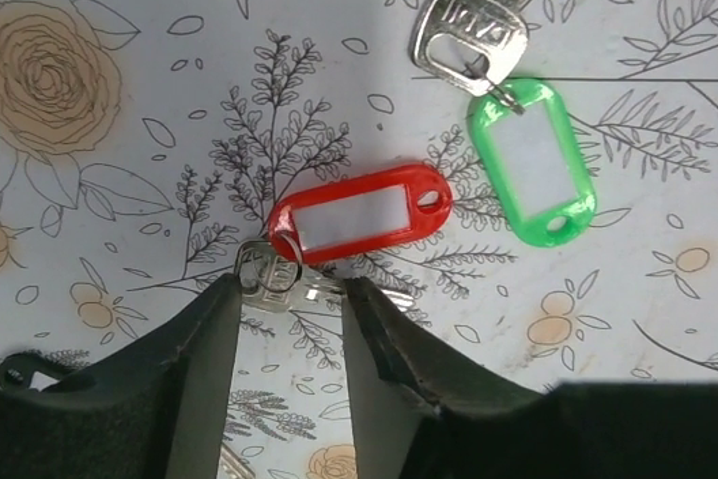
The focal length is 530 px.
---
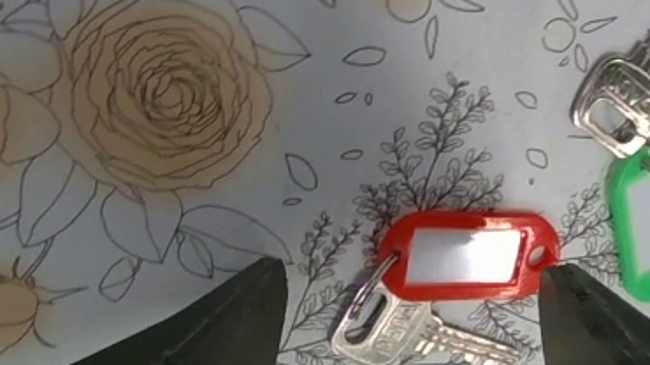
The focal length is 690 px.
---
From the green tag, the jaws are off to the left as seen in the photo.
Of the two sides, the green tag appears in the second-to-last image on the right.
